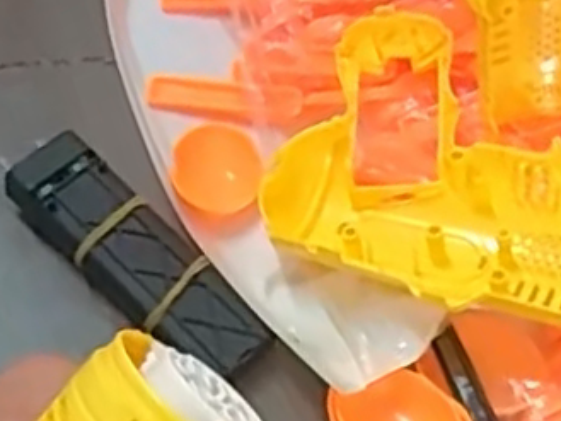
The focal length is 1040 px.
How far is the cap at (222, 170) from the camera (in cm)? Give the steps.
Endpoints: (216, 122), (216, 218)
True span ≈ 3.7 cm
Apparent span = 218 − 122 = 96 px
Distance from the camera = focal length × true span ÷ apparent span = 1040 × 3.7 ÷ 96 = 40.1 cm
